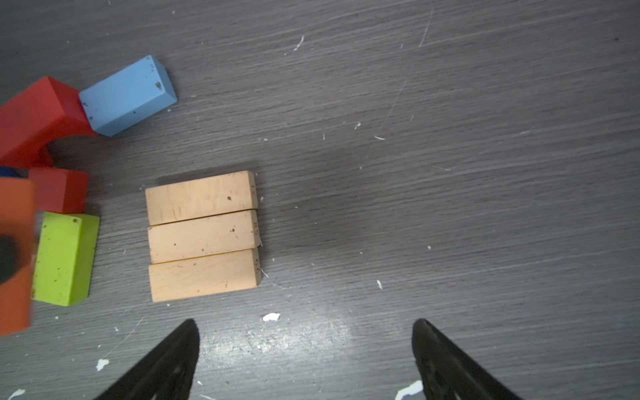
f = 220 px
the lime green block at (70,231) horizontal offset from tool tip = Left 172 mm.
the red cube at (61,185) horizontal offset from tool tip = Left 180 mm.
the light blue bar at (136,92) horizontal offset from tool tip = Left 120 mm.
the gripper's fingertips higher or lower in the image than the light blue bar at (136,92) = Lower.
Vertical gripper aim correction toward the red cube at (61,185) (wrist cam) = Up.
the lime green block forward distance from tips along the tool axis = 76 mm.
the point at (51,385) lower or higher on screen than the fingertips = Lower.
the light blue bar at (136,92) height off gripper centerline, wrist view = Up 80 mm.
